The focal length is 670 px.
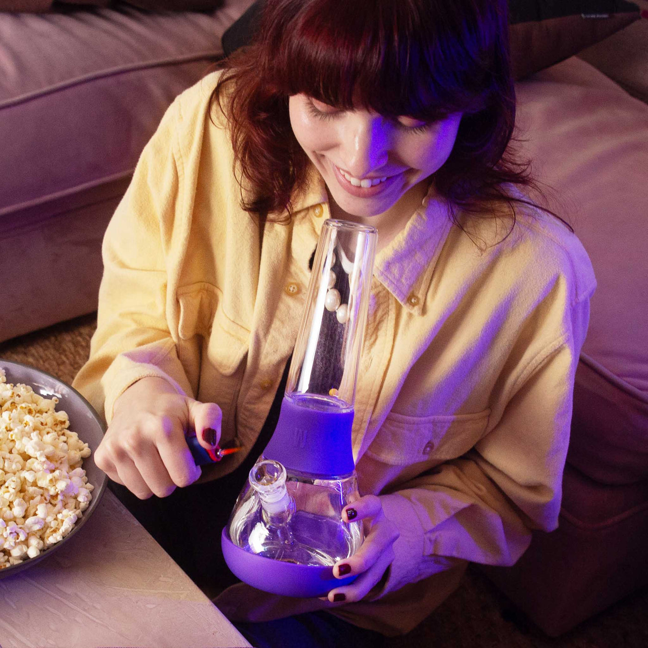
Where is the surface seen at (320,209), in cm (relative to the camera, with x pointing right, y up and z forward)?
(0, 13, 79)

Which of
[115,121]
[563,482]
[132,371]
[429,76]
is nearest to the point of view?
[429,76]

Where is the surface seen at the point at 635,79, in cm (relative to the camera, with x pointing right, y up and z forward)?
(75, 59, 160)

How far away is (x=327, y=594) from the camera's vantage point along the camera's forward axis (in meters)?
0.61

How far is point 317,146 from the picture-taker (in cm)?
63

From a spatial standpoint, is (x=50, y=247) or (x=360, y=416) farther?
(x=50, y=247)

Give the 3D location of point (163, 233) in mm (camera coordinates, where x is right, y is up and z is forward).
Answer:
(-200, 112, 831)

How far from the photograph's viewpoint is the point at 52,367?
148 cm

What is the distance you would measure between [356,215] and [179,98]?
10.4 inches

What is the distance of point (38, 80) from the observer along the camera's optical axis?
1.24m

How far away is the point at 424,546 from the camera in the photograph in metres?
0.77

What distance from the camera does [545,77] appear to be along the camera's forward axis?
61.4 inches

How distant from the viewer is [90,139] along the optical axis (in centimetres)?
128

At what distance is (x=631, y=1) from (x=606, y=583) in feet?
4.06

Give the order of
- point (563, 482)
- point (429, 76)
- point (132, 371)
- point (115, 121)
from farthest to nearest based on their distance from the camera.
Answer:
1. point (115, 121)
2. point (563, 482)
3. point (132, 371)
4. point (429, 76)

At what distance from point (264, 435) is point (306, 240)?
0.86 feet

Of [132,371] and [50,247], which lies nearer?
[132,371]

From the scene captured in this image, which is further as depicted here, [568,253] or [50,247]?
[50,247]

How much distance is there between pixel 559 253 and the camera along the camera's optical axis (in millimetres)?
727

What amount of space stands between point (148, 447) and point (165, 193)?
0.33 meters

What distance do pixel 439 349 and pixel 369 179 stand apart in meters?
0.25

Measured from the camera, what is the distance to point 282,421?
0.61m

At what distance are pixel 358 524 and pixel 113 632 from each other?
238 mm
